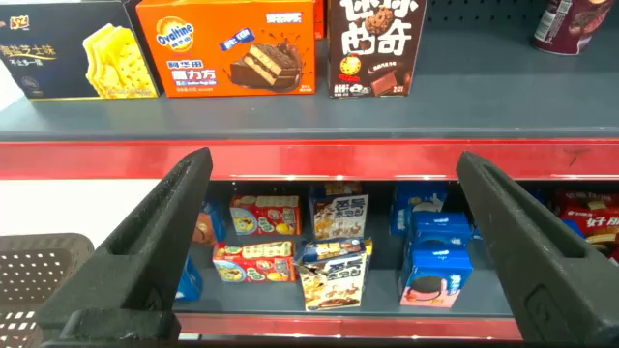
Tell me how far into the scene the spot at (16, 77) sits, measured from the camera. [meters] 0.352 m
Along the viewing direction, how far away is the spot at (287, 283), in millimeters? 624 mm
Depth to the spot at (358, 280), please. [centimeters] 54.0 cm
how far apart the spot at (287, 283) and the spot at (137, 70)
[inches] 17.8 in
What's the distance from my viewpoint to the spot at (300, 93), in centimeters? 36.0 cm
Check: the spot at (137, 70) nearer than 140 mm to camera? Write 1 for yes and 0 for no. 0
